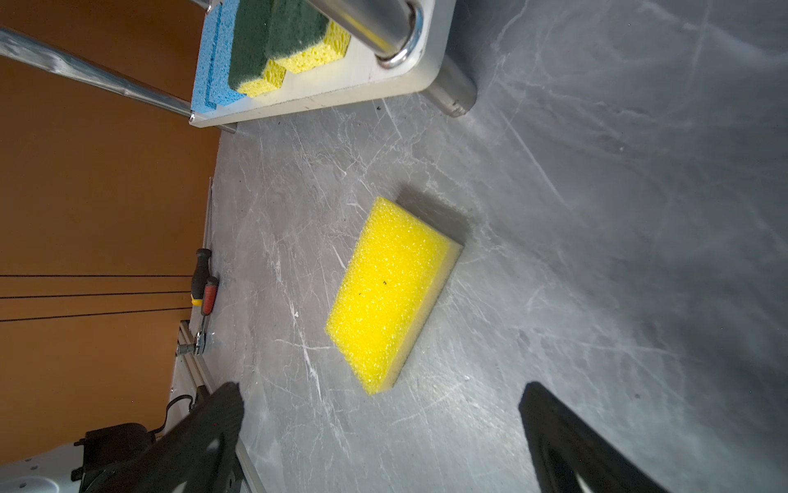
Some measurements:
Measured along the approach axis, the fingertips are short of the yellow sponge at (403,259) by 9.3 centimeters.
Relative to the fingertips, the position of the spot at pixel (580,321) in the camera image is higher.
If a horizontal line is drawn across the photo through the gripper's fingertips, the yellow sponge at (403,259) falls above it.
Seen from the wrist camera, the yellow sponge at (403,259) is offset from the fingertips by 1.4 centimeters to the right.
